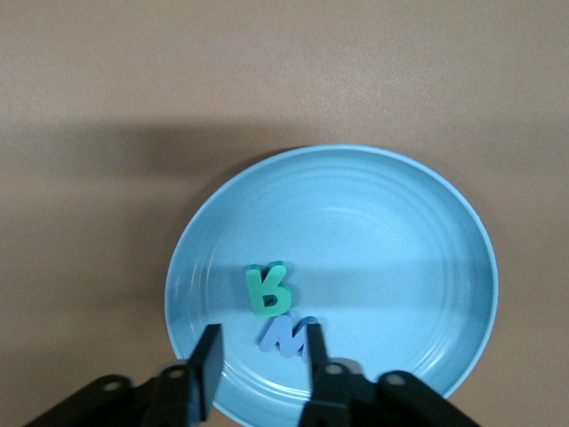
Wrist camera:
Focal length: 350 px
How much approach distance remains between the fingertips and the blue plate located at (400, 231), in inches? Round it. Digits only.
2

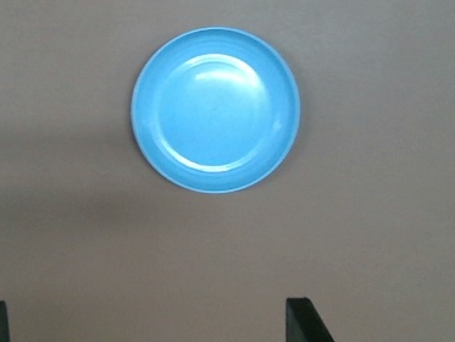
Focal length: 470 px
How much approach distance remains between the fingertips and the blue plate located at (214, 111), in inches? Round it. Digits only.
16

